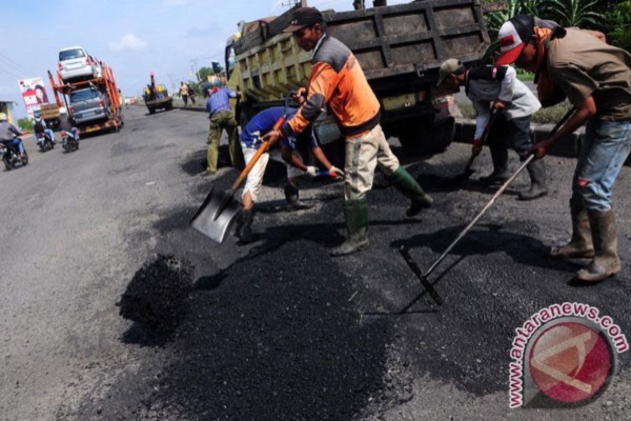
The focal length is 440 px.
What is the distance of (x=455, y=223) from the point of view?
171 inches

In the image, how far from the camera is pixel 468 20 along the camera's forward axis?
5.93 metres

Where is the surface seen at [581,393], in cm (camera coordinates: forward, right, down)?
(219, 132, 91)

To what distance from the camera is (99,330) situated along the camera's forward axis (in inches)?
135

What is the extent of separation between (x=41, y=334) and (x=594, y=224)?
4.18m

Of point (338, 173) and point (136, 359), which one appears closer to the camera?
point (136, 359)

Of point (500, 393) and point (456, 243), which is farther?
point (456, 243)

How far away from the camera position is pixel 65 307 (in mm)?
3891

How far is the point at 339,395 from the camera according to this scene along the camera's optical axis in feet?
7.77

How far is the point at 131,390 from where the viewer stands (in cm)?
268

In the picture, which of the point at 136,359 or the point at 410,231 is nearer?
the point at 136,359

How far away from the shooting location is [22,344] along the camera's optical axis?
11.2ft

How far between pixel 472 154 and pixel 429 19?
1967mm

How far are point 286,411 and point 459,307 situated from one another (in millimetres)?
1349

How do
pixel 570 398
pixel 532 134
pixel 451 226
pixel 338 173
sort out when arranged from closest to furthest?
pixel 570 398 < pixel 451 226 < pixel 338 173 < pixel 532 134

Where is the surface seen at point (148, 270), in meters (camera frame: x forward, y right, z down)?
(3.41, -1.30, 0.46)

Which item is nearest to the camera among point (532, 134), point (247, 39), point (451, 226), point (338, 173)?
point (451, 226)

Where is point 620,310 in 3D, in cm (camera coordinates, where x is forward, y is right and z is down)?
(267, 185, 61)

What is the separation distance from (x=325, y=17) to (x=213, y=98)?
11.0 ft

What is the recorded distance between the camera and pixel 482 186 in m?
5.28

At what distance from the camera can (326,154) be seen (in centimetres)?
627

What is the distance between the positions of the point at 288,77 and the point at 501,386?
481cm

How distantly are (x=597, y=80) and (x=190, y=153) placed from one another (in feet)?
29.6
